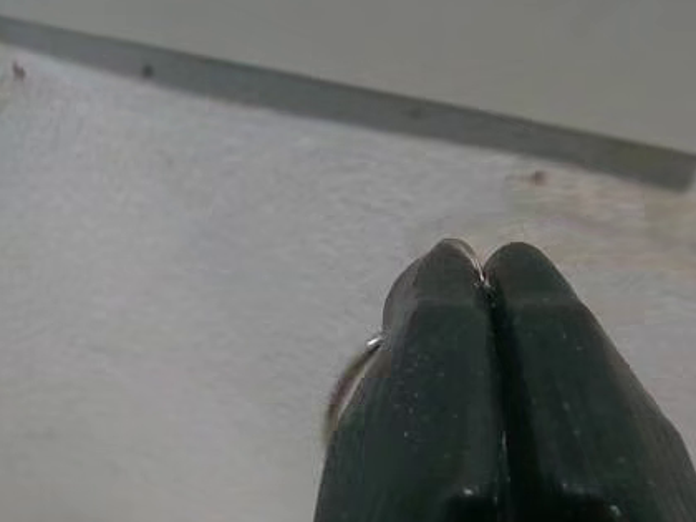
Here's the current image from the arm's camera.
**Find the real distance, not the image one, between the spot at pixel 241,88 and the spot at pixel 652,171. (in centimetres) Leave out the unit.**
9.9

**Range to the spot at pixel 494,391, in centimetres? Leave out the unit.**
6.5

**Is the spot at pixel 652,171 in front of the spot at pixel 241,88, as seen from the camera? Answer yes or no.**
yes

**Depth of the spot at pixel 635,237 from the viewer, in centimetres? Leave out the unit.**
13.9

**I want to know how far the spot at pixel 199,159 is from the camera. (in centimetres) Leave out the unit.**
18.7

